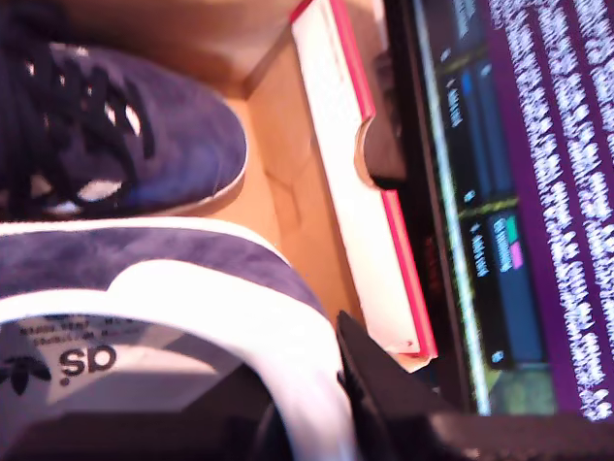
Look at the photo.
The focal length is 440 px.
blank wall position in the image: not in the image
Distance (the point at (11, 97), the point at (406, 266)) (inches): 7.2
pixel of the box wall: (336, 171)
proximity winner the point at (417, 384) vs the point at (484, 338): point at (417, 384)
